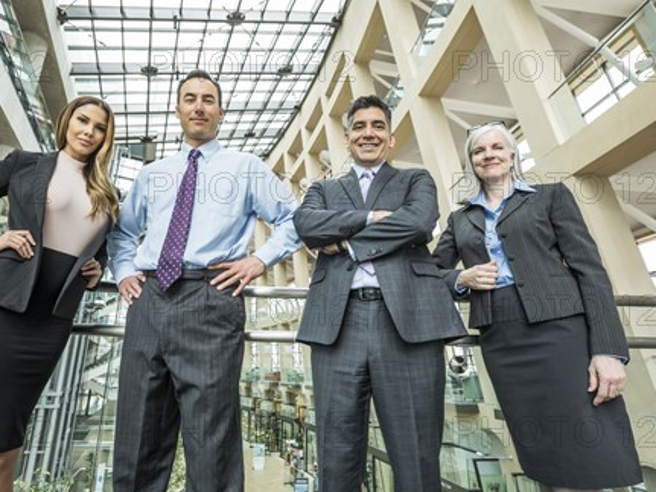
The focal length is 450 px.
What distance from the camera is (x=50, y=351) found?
1701mm

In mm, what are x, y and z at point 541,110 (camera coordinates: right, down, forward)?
(3156, -2029, 6863)

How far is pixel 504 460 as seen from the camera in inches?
104

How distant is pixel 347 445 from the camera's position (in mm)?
1665

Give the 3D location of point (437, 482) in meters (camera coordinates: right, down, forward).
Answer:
(0.37, 0.81, 1.61)

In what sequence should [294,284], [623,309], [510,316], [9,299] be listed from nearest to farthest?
[9,299] → [510,316] → [623,309] → [294,284]

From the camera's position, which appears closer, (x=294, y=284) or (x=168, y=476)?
(x=168, y=476)

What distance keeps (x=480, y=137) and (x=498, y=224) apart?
0.47 meters

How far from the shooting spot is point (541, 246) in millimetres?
1967

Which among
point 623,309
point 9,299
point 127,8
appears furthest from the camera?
point 127,8

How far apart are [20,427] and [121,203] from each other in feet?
3.37

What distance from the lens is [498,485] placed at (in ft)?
8.85

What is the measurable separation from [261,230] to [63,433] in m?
25.1

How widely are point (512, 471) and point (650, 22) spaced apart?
5356 millimetres

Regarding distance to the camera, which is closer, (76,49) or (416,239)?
(416,239)

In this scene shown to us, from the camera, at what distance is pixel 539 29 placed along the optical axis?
295 inches

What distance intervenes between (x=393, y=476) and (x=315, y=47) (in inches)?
776

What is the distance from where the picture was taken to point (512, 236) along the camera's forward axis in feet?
6.59

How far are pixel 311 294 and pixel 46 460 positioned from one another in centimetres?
224

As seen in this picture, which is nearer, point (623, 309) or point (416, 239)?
point (416, 239)

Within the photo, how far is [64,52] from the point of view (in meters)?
14.2

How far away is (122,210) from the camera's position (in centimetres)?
208

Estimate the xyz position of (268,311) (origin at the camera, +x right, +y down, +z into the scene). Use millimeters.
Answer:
(-558, 602, 4149)
